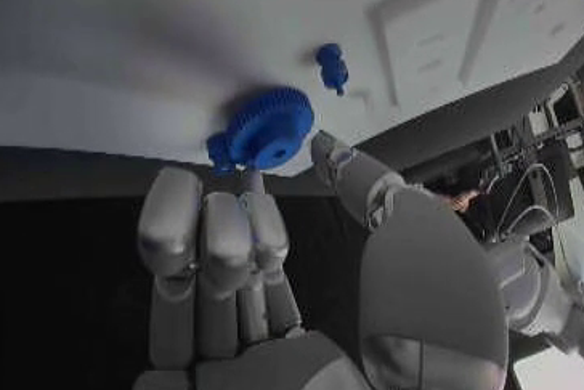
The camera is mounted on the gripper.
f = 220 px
How wide does the hand have to open to take the blue gear at x=270, y=129 (centimeters)? Answer in JSON.
Answer:
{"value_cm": 4.1}
From this vantage point, how far off is the blue gear at x=270, y=129 (centimeters)? Answer in JSON.
Answer:
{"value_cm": 12.7}
